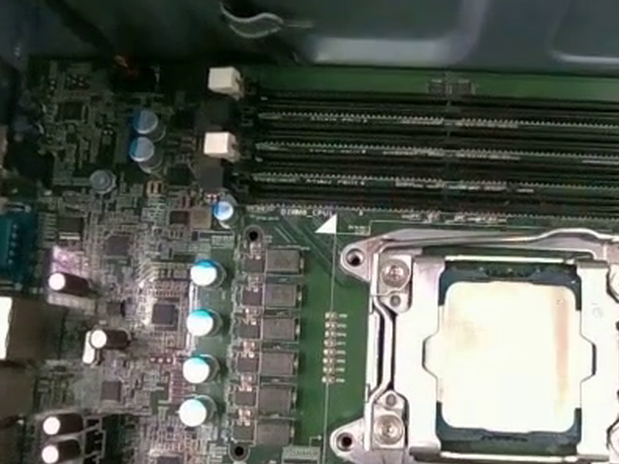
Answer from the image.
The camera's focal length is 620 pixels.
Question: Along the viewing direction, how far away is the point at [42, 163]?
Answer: The point at [42, 163] has a depth from the camera of 0.204 meters.

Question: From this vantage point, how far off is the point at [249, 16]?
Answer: Judging by eye, the point at [249, 16] is 0.188 meters from the camera.

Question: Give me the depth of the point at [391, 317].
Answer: The point at [391, 317] has a depth from the camera of 0.183 meters.

